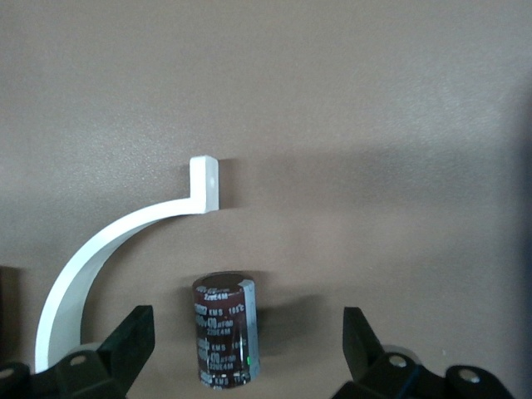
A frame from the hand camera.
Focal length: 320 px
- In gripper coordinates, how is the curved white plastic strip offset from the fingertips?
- left by 61 mm, up by 46 mm, back by 18 mm
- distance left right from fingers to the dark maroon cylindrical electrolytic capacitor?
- left by 8 mm
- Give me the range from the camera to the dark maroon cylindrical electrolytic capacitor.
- about 140 mm
